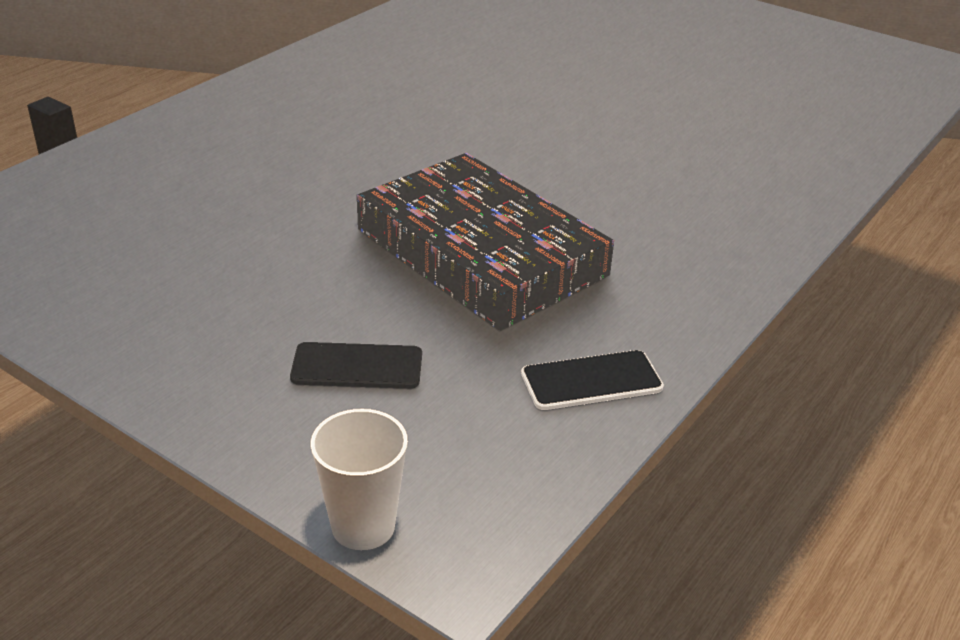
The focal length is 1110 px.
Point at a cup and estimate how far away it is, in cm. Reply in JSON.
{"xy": [362, 493], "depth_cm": 98.4}
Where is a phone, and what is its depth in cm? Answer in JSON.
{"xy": [591, 379], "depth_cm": 124.0}
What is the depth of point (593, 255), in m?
1.37
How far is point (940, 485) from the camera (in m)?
2.31
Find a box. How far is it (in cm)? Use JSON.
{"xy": [485, 239], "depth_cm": 137.8}
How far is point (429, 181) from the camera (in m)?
1.49
